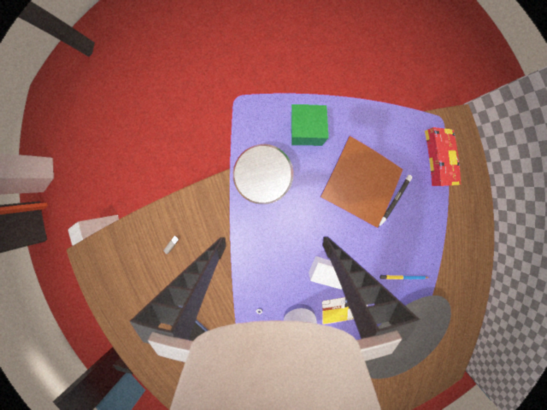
How much farther away does the plug at x=171, y=244 sit than the can at x=262, y=174?
4.5cm
Report the depth value at the pen at x=396, y=199.
27.9cm
Depth to the tile at x=362, y=182, please.
28.3cm
Give me the range from the camera to the pencil at x=402, y=277.
28.9cm
